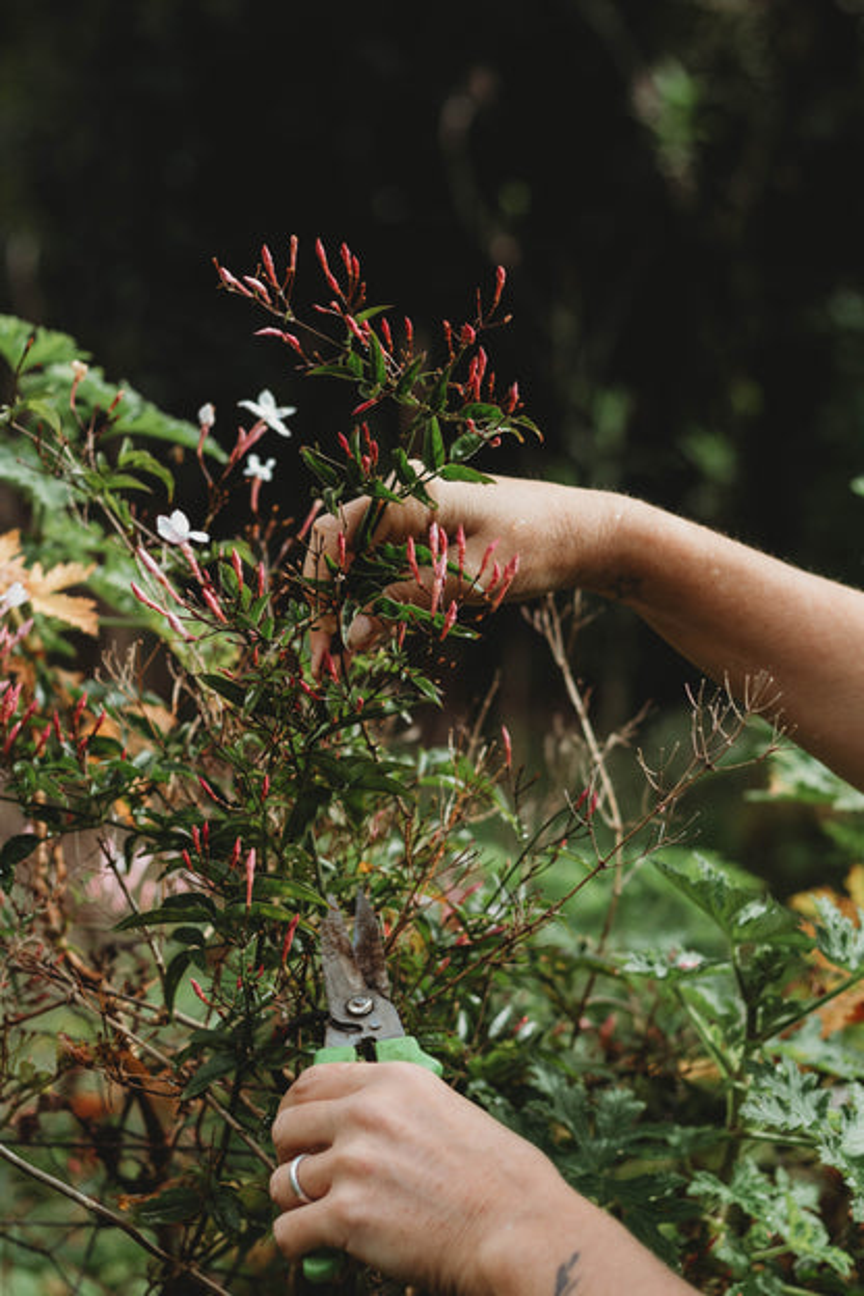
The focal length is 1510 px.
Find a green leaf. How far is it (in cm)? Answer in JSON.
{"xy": [725, 896], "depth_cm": 80.9}
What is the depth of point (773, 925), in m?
0.81
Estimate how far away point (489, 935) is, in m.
0.76
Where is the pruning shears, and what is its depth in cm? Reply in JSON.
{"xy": [358, 1016], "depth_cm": 68.5}
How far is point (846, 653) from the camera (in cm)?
90.6
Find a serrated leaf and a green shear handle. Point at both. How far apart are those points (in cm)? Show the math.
Serrated leaf: pixel (786, 1097), depth ≈ 76.1 cm
Green shear handle: pixel (385, 1051), depth ≈ 67.7 cm
Difference across the image ≈ 20.5 cm
Depth difference = 76.1 - 67.7 = 8.4 cm
Total distance = √(difference across the image² + depth difference²) = √(20.5² + 8.4²) = 22.2 cm
